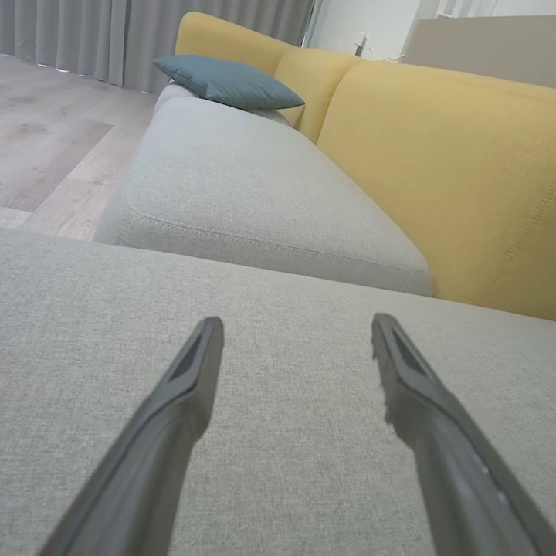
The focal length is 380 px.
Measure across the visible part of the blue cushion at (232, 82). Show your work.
Actual size: about 65.1 cm
Endpoints: (153, 61), (303, 102)
Size in pixels = sqrt((303 - 153)^2 + (102 - 61)^2) = 156 px
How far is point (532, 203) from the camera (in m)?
0.58
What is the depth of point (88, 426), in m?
0.18
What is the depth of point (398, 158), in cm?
92.9
